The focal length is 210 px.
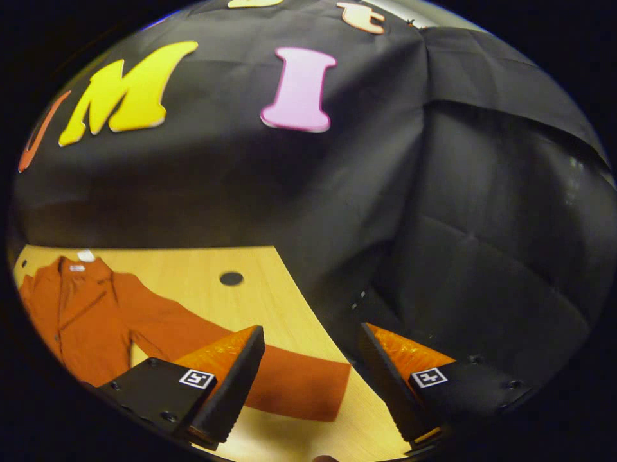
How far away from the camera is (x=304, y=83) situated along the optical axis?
0.377 m

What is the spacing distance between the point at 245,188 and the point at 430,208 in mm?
520

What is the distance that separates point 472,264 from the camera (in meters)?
0.449

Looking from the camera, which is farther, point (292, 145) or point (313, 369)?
point (292, 145)

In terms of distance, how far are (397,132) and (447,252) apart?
0.434 meters

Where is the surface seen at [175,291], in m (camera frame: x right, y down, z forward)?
(-0.263, 0.133, 0.331)

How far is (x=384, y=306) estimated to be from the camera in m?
0.676

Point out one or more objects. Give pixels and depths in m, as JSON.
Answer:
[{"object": "wooden table", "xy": [261, 282], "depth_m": 0.423}]

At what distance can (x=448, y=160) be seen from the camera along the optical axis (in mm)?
487

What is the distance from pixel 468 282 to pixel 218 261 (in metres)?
0.689

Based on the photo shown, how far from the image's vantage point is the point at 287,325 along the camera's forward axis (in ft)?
1.036

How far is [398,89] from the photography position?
1.516ft

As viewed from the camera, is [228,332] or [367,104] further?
[367,104]

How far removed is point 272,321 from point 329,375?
0.142 m

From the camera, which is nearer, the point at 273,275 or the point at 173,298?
the point at 173,298

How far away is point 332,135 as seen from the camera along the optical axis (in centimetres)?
47.1

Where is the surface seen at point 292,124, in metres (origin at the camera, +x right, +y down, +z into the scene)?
(-0.038, -0.281, 0.420)

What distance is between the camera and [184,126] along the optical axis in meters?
0.319
